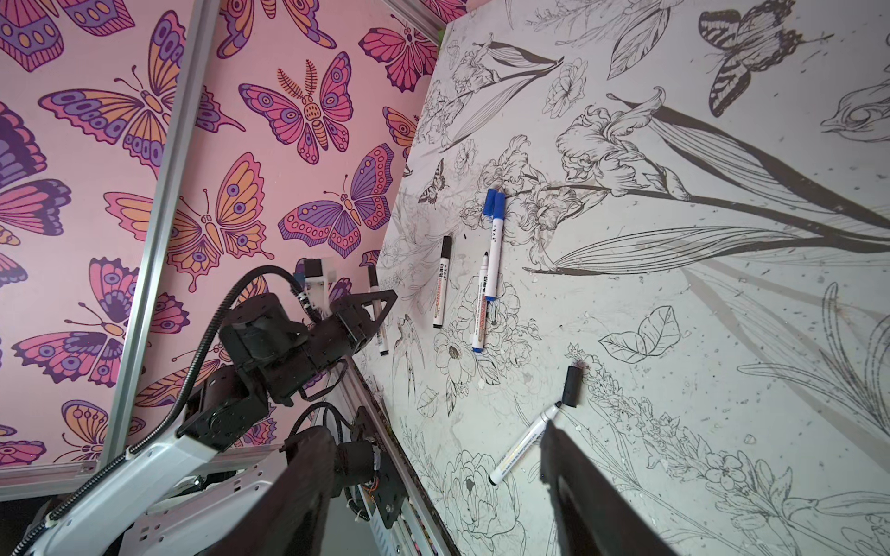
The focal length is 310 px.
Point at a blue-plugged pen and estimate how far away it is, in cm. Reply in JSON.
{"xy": [499, 195], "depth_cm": 42.5}
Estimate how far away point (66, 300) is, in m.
0.527
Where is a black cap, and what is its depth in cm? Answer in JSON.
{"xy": [576, 373], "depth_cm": 30.2}
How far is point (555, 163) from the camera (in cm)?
37.4
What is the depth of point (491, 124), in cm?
47.7
